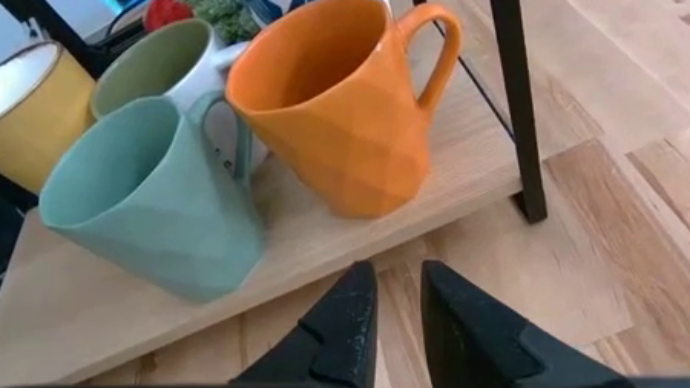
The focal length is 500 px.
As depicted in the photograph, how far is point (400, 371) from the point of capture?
273 mm

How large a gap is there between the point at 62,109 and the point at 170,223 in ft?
0.472

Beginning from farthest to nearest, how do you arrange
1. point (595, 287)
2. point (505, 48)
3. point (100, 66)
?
point (100, 66) > point (595, 287) > point (505, 48)

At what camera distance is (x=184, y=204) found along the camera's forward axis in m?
0.244

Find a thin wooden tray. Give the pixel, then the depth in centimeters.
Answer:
(361, 247), 28.1 centimeters

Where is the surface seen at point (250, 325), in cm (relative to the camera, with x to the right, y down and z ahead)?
(-6.3, 8.9, 33.6)

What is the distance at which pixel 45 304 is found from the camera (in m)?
0.369

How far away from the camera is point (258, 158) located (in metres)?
0.360

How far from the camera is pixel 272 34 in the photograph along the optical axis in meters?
0.269

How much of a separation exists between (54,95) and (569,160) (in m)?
0.329

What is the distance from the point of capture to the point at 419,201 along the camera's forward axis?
280mm

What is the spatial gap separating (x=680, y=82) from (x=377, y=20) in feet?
0.686

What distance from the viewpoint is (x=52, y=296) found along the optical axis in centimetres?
37.0

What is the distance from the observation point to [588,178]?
29.6 cm

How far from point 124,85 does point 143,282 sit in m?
0.139

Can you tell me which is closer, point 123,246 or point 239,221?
point 123,246

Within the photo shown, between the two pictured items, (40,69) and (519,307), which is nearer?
(519,307)

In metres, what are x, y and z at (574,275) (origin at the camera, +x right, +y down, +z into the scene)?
(0.124, 0.044, 0.265)
